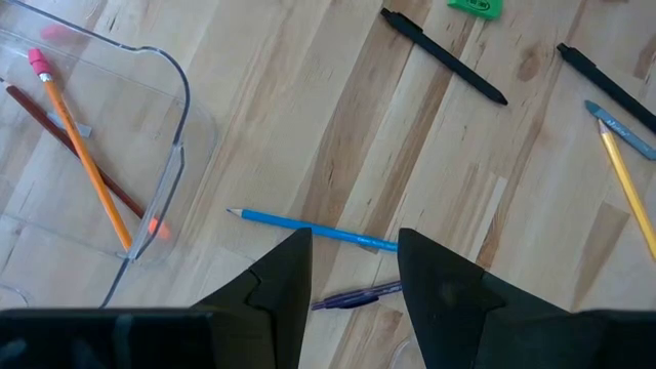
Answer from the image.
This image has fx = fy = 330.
Scanning the image from left to right, is the orange pencil @ (x=37, y=59) passed before the blue pencil @ (x=247, y=214)?
yes
If a wiper moved rightward across the whole photo, which would it pass later, the orange pencil @ (x=37, y=59) or the blue pencil @ (x=247, y=214)?
the blue pencil
If y coordinates were measured upward from the bottom edge of the photo, which of the orange pencil @ (x=37, y=59) or the blue pencil @ (x=247, y=214) would have the smaller y?
the blue pencil
